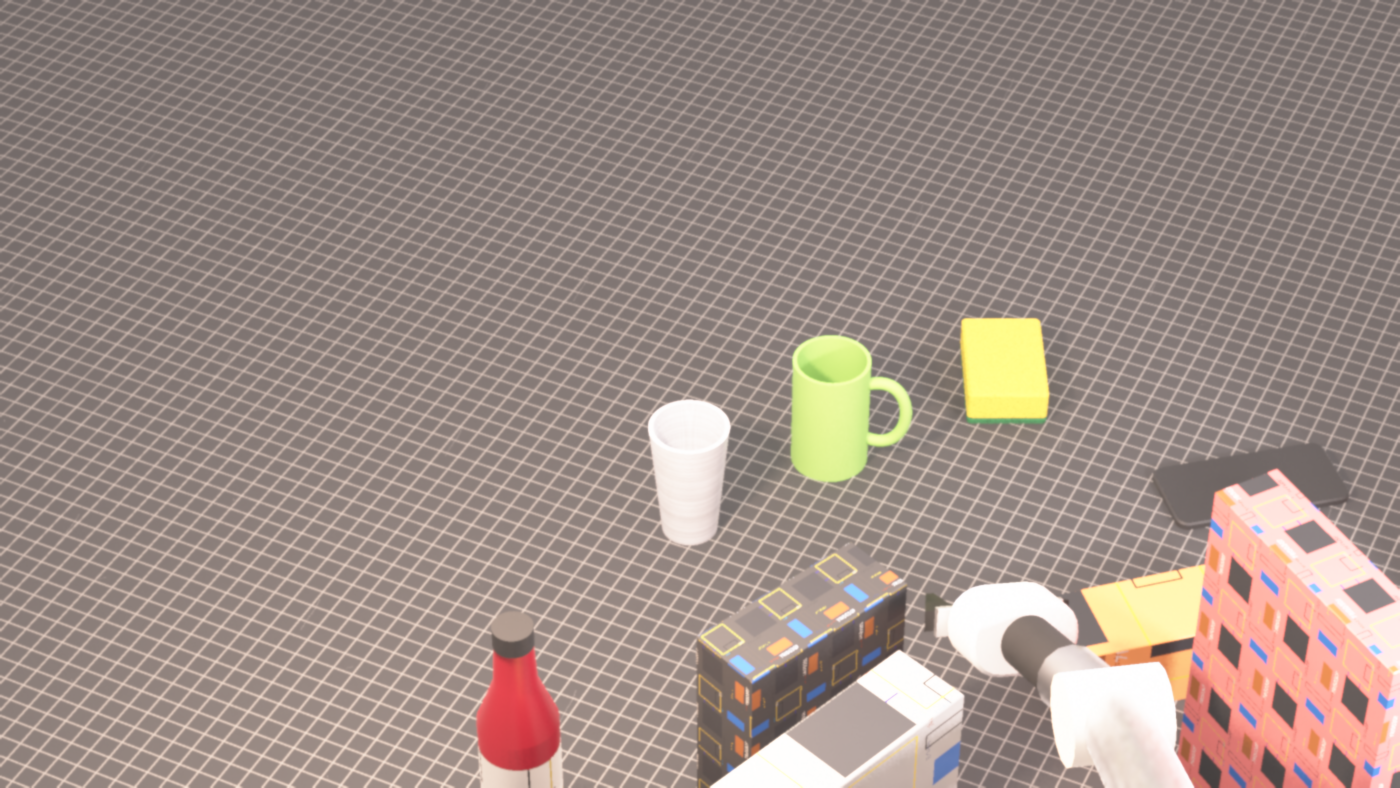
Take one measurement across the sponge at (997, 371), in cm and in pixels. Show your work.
True size ≈ 7.2 cm
Endpoints: (962, 371), (1045, 371)
Size in the image = 1045 - 962 = 83 px
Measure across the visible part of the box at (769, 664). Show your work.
True size ≈ 17.6 cm
Endpoints: (697, 716), (896, 576)
Size in the image = √((896 - 697)² + (716 - 576)²) = 243 px
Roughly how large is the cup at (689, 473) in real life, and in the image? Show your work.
True size ≈ 12.0 cm
Endpoints: (689, 401), (689, 544)
Size in the image = 544 - 401 = 143 px
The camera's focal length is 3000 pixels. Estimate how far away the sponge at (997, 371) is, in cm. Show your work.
Depth = focal length × true size / size in the image = 3000 × 7.2 / 83 = 260.2 cm
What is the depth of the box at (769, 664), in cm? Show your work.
Depth = focal length × true size / size in the image = 3000 × 17.6 / 243 = 217.3 cm
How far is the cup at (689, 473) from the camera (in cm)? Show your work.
Depth = focal length × true size / size in the image = 3000 × 12.0 / 143 = 251.7 cm
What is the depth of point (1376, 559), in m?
2.484
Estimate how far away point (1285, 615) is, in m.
2.089
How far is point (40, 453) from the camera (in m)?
2.591
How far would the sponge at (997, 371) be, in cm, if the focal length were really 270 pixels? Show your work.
Depth = focal length × true size / size in the image = 270 × 7.2 / 83 = 23.4 cm
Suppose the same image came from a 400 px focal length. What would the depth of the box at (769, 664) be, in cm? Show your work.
Depth = focal length × true size / size in the image = 400 × 17.6 / 243 = 29.0 cm
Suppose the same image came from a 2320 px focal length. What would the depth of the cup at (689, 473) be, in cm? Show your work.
Depth = focal length × true size / size in the image = 2320 × 12.0 / 143 = 194.7 cm
